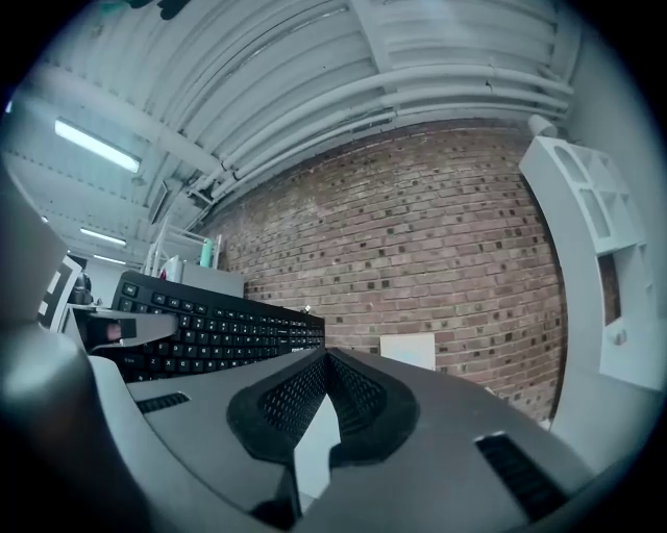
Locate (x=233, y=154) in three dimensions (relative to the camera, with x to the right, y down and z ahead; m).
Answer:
(-0.859, -1.022, 1.082)

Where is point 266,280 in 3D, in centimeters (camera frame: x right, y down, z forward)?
(-50.0, 8.3, 116.6)

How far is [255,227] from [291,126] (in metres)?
0.93

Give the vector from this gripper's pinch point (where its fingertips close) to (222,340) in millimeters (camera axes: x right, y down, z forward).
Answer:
(-154, 53, 90)

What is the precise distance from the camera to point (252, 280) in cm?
123.3

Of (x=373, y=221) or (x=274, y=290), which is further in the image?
(x=274, y=290)

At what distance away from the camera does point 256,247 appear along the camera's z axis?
128.7cm

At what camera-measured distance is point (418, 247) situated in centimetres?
78.3

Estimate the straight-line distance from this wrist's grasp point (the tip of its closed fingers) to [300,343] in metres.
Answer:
0.24

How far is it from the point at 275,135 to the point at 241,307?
1501 millimetres

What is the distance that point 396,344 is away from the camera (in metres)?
0.65

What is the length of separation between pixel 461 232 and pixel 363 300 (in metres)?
0.66

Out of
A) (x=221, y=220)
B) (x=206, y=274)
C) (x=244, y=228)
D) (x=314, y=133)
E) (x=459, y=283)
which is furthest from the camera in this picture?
(x=221, y=220)

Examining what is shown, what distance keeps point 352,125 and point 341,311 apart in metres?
1.34

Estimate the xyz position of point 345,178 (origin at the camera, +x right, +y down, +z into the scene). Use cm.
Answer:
(10.5, -67.0, 105.9)

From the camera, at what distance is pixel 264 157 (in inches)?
45.01

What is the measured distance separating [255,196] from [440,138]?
1.73m

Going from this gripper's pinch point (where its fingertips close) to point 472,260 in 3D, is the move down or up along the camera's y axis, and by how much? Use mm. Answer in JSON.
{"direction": "up", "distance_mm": 100}

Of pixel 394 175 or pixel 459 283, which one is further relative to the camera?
pixel 394 175

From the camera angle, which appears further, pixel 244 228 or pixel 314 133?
pixel 244 228

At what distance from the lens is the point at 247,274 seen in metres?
1.27

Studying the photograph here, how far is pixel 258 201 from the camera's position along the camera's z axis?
1.42 metres

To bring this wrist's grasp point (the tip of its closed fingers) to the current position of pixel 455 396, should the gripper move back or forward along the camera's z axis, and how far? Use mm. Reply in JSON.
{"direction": "back", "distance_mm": 64}

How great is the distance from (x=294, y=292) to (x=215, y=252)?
1.10 meters

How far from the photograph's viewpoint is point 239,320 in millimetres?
230

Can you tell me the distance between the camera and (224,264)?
4.786 feet

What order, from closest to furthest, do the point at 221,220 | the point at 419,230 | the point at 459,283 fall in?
the point at 459,283, the point at 419,230, the point at 221,220
